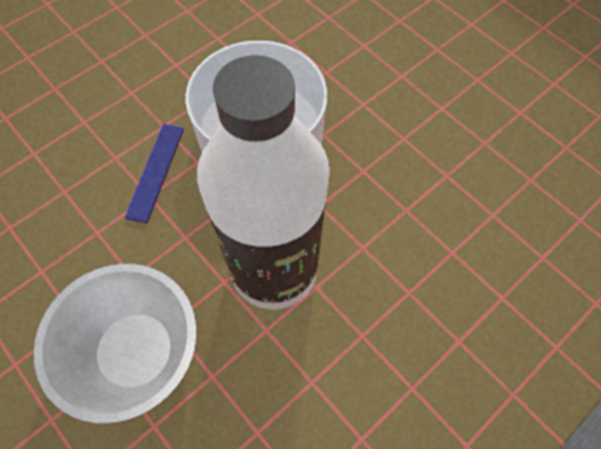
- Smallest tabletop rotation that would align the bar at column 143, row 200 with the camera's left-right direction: 77°
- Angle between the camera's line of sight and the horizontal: 64°
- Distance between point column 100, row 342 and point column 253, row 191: 18.6 centimeters
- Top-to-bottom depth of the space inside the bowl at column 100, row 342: 3.5 centimeters
